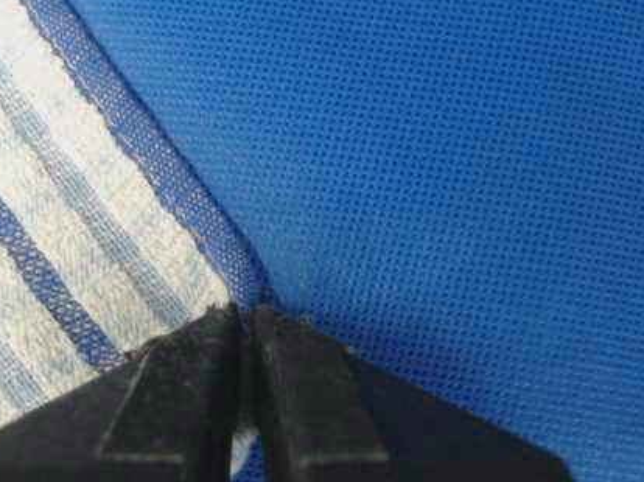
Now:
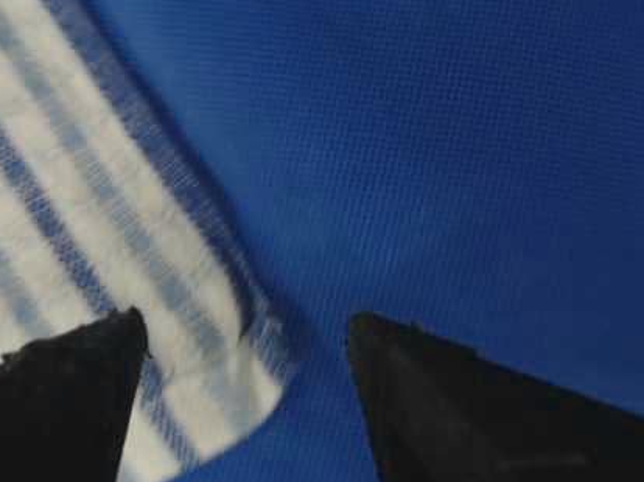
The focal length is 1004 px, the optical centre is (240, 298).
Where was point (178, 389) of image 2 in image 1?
hidden
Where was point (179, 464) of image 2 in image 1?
out of view
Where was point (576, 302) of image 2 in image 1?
[634, 318]
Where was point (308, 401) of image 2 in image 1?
hidden
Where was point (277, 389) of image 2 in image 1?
hidden
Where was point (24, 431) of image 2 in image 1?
on the gripper
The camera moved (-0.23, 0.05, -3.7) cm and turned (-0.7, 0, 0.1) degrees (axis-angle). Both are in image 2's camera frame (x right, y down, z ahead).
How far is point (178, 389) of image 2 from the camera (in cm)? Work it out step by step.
In image 1: hidden, so can't triangulate
Depth: about 21.3 cm
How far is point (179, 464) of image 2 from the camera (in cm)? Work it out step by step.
In image 1: out of view, so can't triangulate
Depth: about 21.2 cm
